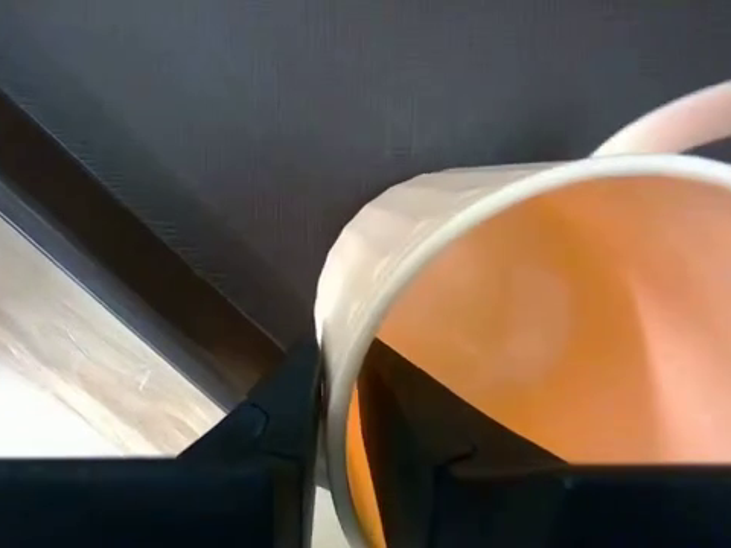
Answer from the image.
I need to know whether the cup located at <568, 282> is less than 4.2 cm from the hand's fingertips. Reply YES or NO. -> NO.
